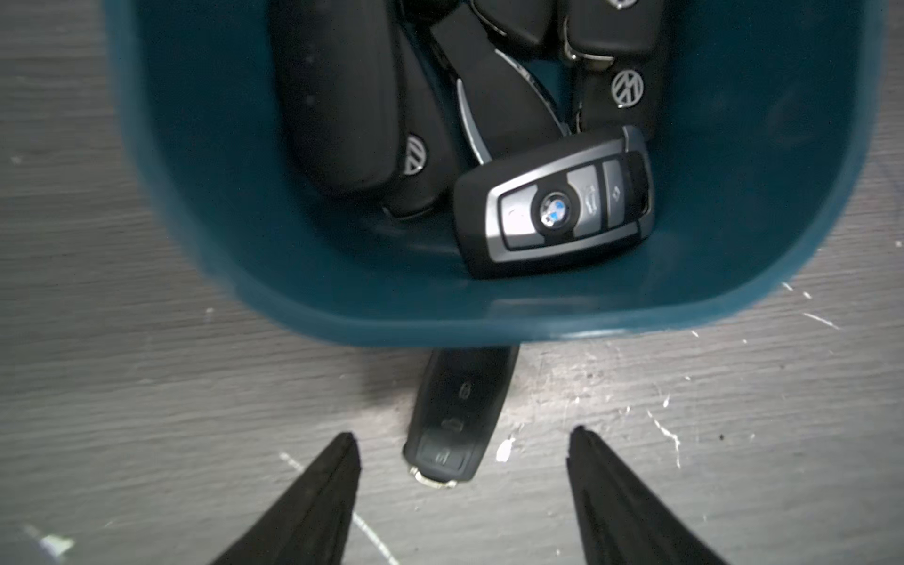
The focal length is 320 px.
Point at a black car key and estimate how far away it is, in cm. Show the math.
Location: (463, 391)
Opposite edges: (417, 397), (496, 423)
Size in the image = √((496 − 417)² + (423 − 397)²) = 83 px
Real size ≈ 3.2 cm
Depth = focal length × real size / size in the image = 320 × 3.2 / 83 = 12.3 cm
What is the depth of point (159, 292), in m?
0.124
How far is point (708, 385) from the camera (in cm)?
15.1
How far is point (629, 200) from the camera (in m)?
0.094
